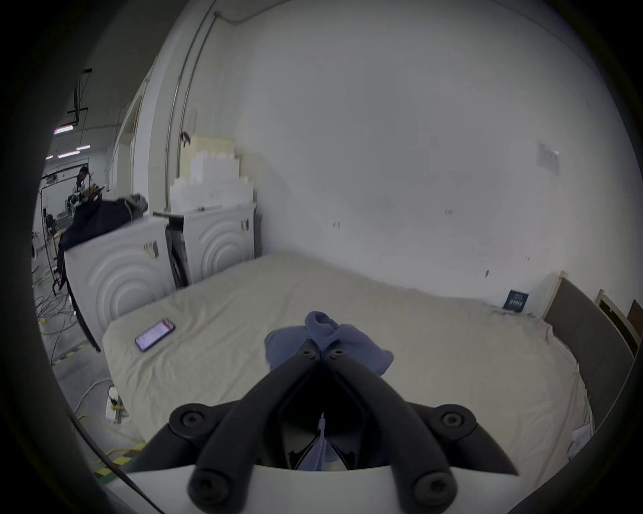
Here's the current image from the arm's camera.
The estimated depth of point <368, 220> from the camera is 108.5 centimetres.
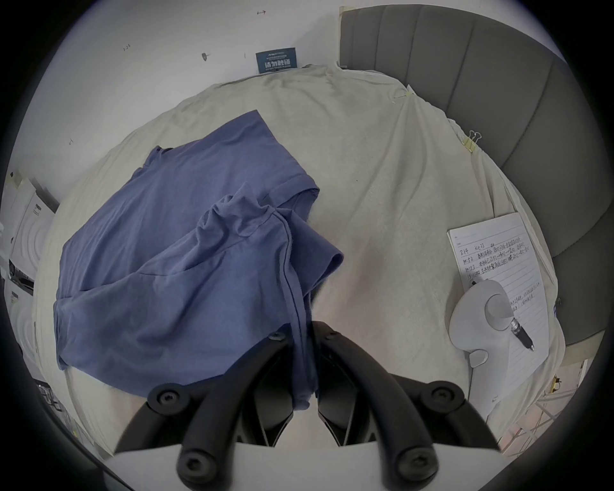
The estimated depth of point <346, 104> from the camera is 26.3 centimetres.
